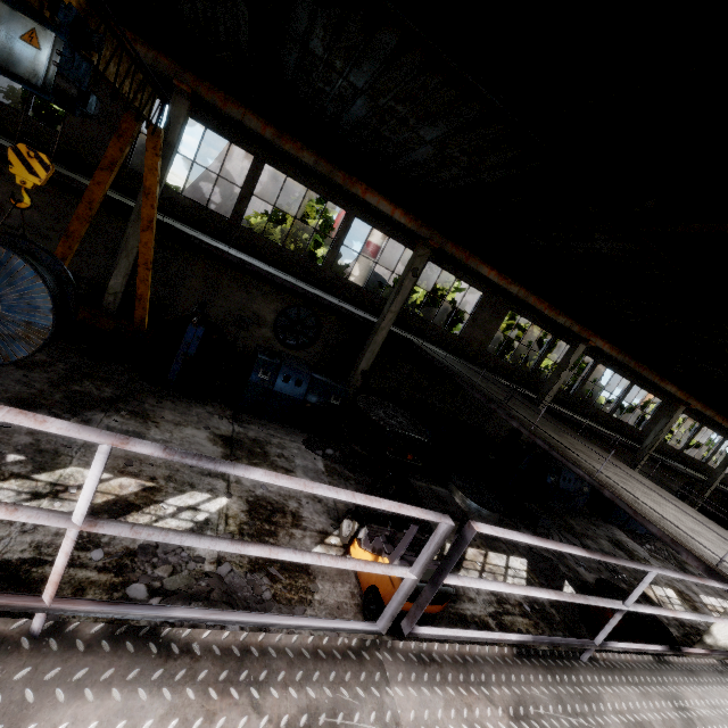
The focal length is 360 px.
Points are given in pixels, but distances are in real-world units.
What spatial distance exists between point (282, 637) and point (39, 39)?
6884mm

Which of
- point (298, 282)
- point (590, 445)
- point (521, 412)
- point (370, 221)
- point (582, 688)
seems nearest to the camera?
point (582, 688)

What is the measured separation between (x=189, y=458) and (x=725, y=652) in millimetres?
3983

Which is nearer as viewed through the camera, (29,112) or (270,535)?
(270,535)

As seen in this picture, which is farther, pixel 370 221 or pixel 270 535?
pixel 370 221

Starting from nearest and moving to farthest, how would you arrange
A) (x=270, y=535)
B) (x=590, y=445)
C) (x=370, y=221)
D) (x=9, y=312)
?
(x=9, y=312) < (x=270, y=535) < (x=590, y=445) < (x=370, y=221)

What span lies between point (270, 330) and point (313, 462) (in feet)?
25.4

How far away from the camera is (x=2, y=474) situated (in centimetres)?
584

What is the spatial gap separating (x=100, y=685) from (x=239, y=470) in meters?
0.69

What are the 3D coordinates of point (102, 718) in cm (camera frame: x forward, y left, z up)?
(94, 68, -92)

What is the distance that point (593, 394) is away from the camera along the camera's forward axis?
113ft

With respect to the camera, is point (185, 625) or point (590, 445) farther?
point (590, 445)

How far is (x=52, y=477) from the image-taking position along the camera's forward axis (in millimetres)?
6230

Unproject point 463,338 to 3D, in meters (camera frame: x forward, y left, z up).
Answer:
(19.50, -5.33, 1.37)

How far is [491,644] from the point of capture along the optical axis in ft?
24.8

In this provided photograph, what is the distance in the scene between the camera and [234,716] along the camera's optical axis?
108 cm

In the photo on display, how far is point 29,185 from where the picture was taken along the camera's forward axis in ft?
18.3

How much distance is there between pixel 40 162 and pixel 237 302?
10171 mm

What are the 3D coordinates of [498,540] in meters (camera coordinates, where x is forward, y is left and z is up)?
(11.80, -4.37, -5.74)

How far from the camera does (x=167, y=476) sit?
7.51 meters

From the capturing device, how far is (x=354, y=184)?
12516mm

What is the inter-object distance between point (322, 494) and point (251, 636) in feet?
2.21

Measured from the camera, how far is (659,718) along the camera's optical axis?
1910mm
